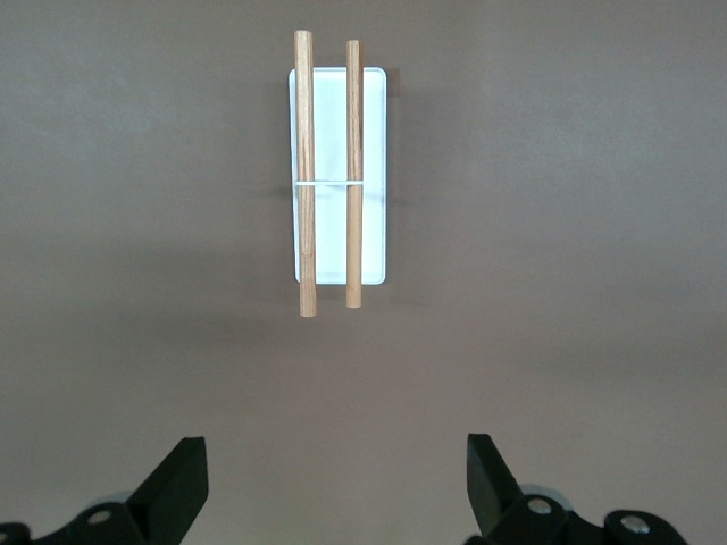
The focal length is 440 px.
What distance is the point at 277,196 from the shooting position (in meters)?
0.507

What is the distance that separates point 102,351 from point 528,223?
1.783ft

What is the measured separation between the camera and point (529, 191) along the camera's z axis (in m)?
0.502

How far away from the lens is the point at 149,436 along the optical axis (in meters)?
0.572

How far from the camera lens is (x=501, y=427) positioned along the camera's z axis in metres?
0.564

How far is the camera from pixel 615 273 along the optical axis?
1.707 feet

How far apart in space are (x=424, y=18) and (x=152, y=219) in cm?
37.9

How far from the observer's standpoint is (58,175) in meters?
0.505

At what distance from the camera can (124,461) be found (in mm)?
579

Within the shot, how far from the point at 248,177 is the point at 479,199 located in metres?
0.267

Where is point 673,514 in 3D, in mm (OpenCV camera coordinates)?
(410, 318, 586)

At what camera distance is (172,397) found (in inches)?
22.05

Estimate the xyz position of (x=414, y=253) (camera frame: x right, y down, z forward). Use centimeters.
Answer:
(5.5, -2.8, 51.9)

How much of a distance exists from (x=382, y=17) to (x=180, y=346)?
1.471 ft

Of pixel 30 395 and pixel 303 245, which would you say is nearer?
pixel 303 245

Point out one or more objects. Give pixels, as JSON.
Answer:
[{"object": "rack", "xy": [336, 176]}]

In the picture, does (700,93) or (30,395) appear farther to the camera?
(30,395)

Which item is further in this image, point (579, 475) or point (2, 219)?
point (579, 475)
